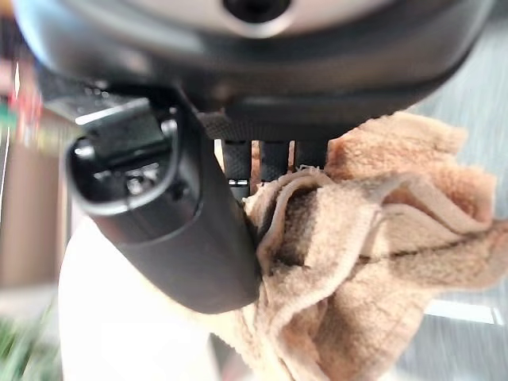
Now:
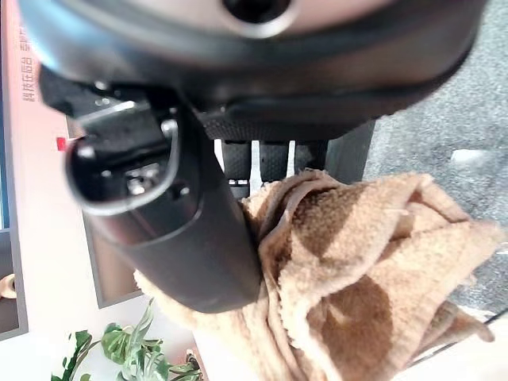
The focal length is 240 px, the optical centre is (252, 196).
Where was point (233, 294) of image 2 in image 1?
moved
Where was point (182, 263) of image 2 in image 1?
on the gripper
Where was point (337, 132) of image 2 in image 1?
on the gripper
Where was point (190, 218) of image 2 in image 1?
on the gripper
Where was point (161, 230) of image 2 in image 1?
on the gripper
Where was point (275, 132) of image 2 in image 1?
on the gripper
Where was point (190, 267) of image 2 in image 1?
on the gripper
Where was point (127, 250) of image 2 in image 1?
on the gripper
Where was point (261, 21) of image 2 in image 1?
on the gripper
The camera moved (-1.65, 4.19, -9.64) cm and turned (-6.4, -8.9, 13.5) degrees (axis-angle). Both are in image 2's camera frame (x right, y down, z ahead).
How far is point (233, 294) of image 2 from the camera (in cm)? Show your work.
In image 1: it moved, so can't triangulate
Depth ≈ 9.1 cm
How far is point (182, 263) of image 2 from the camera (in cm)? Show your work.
In image 1: it moves with the camera, so can't triangulate
Depth ≈ 7.1 cm
